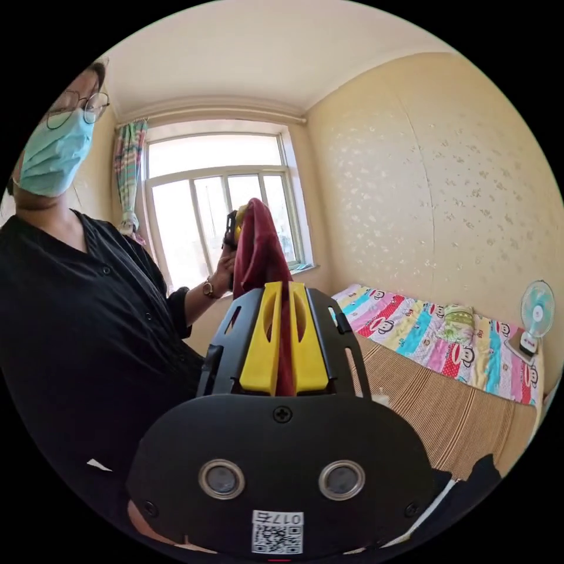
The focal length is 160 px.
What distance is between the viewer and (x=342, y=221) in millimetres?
1732

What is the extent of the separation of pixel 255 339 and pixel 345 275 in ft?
6.82

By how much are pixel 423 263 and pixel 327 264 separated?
3.923 ft

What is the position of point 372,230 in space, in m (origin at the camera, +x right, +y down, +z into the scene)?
(0.919, -0.584, 1.451)

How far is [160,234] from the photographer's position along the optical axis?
1.24 m

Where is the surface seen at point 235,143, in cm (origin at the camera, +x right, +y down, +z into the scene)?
(-52.1, -163.1, 139.1)

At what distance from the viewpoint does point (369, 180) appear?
1.26 meters

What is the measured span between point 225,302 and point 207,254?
0.52 meters

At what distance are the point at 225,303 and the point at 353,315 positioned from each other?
120.5cm

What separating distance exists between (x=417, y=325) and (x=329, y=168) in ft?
6.06

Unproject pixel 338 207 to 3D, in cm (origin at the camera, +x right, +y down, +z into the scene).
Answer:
(65.5, -93.2, 171.4)

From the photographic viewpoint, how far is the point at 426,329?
87.6 cm

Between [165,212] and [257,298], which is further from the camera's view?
[165,212]

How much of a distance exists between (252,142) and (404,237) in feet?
6.41

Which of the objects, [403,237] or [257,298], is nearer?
[257,298]

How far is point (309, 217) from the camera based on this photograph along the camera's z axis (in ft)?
6.10

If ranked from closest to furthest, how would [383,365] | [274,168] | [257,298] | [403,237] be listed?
1. [257,298]
2. [383,365]
3. [403,237]
4. [274,168]

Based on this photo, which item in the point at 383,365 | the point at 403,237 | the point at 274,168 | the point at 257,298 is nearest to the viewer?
the point at 257,298

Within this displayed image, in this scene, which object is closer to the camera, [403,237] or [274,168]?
[403,237]

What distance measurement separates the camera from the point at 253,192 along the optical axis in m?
1.68

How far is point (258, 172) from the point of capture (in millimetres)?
1605

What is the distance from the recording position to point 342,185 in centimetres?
154.6

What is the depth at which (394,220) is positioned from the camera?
121.7cm
